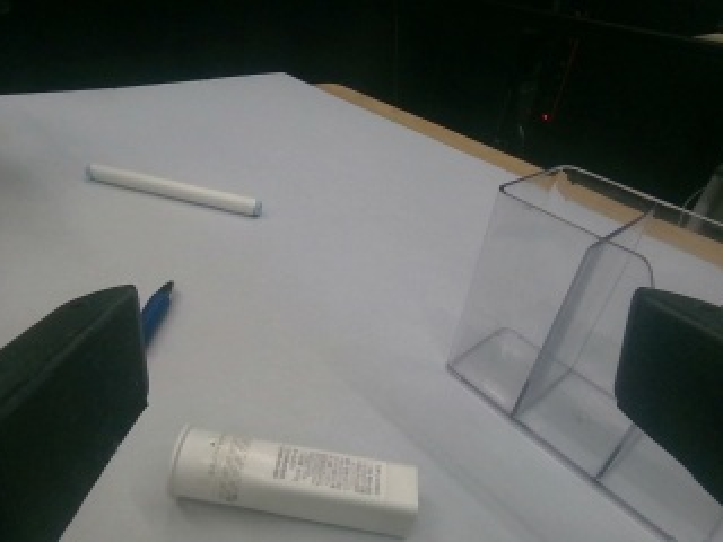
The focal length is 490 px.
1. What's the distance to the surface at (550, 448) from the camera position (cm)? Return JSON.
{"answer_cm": 22.8}
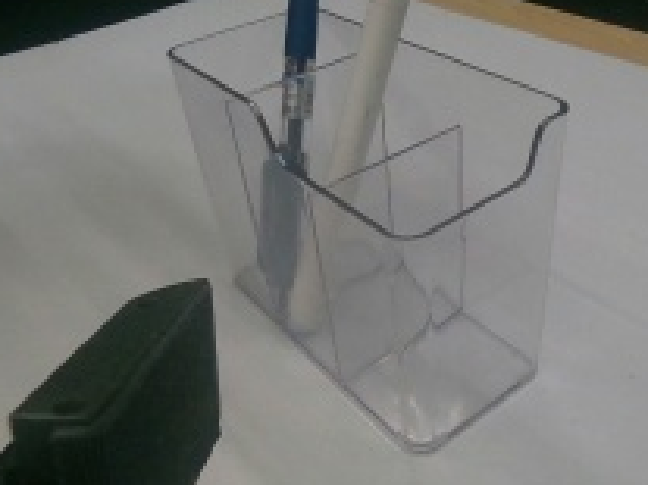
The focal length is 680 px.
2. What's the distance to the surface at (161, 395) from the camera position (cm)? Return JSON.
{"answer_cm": 7.8}
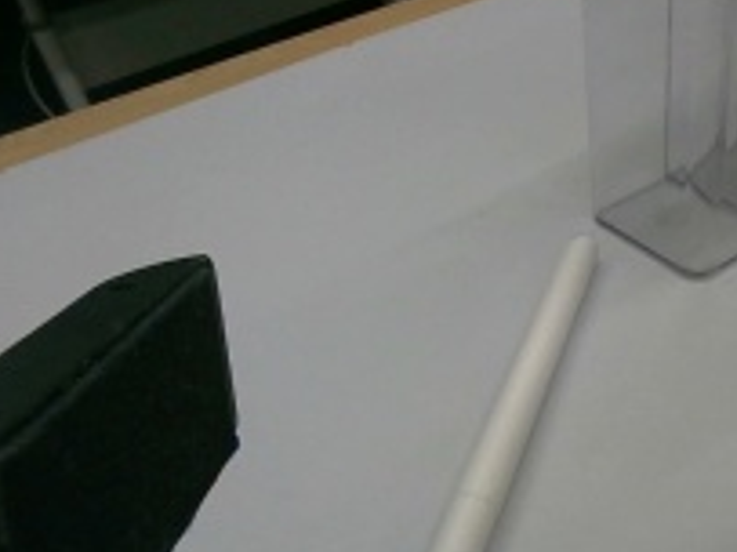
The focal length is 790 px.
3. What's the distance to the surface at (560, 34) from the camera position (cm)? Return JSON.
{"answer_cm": 46.4}
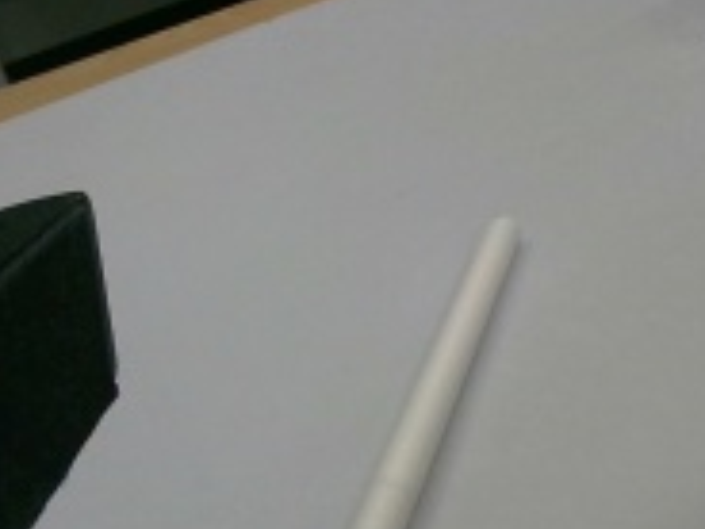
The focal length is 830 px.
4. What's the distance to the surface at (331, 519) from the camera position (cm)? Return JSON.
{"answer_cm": 22.0}
